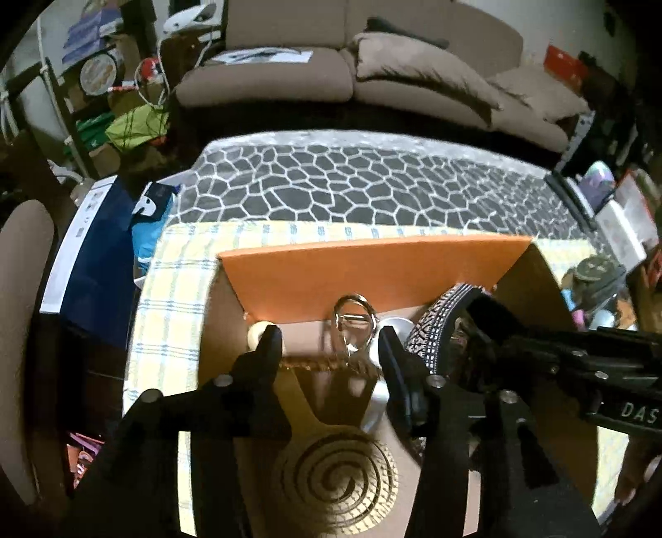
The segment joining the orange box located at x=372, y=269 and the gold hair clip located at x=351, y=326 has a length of 2.1 inches.
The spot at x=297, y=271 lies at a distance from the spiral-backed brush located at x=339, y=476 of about 5.7 inches.
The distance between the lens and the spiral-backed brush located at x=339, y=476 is 5.2 inches.
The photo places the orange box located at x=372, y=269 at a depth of 6.2 inches.
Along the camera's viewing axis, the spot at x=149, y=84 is 23.3 inches out.
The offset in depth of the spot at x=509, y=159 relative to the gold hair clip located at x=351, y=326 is 9.4 inches.
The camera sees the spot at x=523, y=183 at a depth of 14.9 inches.
